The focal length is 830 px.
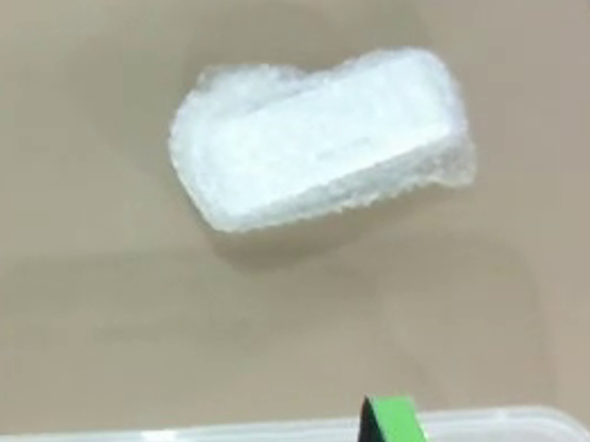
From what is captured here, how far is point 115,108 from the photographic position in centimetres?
50.5

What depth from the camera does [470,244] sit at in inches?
19.48

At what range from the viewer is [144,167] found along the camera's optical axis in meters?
0.50

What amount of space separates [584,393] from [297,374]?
0.17 meters

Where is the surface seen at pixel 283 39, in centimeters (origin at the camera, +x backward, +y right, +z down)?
(-52.5, -0.5, -11.5)

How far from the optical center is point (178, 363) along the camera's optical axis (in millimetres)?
465

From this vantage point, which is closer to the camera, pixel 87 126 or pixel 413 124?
pixel 413 124

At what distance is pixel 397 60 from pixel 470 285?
0.14m

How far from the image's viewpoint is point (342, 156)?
0.42 metres

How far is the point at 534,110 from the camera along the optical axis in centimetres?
52.2

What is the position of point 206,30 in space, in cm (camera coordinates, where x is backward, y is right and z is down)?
(-52.4, -5.5, -12.2)

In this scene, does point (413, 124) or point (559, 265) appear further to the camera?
point (559, 265)

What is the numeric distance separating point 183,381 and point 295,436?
12.1 centimetres

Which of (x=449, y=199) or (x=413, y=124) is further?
(x=449, y=199)

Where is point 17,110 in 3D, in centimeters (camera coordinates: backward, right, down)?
(-50.1, -17.4, -7.0)

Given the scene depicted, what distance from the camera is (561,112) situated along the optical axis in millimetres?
523

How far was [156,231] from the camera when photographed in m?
0.48

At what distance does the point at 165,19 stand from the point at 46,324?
0.21m

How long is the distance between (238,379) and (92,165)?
0.515ft

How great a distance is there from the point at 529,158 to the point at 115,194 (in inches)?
10.19

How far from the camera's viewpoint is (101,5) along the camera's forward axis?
525 millimetres
